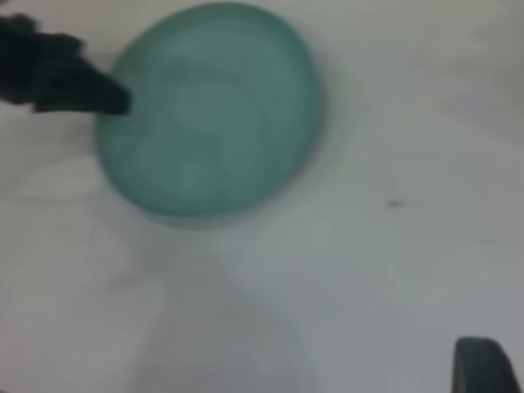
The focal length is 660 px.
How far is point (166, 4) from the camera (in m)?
0.664
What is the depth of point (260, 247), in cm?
51.1
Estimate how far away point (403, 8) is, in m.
0.579
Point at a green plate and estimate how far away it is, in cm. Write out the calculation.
Location: (220, 127)
Edges: (97, 148), (317, 75)
Apparent size = √((317 − 97)² + (148 − 75)²) = 232 px
Physical size ≈ 19.4 cm
Distance from the camera = focal length × physical size / apparent size = 660 × 19.4 / 232 = 55.2 cm
